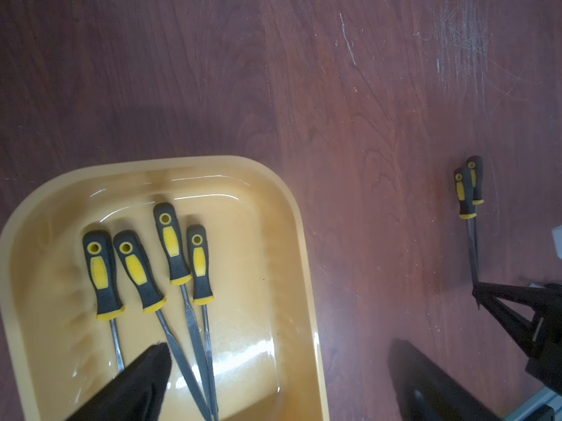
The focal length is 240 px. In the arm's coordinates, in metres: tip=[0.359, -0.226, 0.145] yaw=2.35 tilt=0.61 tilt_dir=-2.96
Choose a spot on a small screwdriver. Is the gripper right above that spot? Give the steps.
Small screwdriver: pixel (100, 260)
Where the gripper would land: (229, 279)
Error right in the image ≈ -0.095 m
Error up in the image ≈ 0.023 m
Image right, in the arm's axes = (cos(yaw), sin(yaw)) = (cos(2.35), sin(2.35)) = (-0.703, 0.711)
Image up, in the arm's axes = (-sin(yaw), cos(yaw)) = (-0.711, -0.703)
Move = error right · image right + error up · image up = -0.095 · (-0.703, 0.711) + 0.023 · (-0.711, -0.703) = (0.050, -0.084) m
Goal = tip + move = (0.359, -0.226) + (0.050, -0.084) = (0.409, -0.310) m
Length of the move = √(0.050² + (-0.084)²) = 0.098 m
Lined up (within 0.02 m)? 0.098 ≥ 0.02, so no
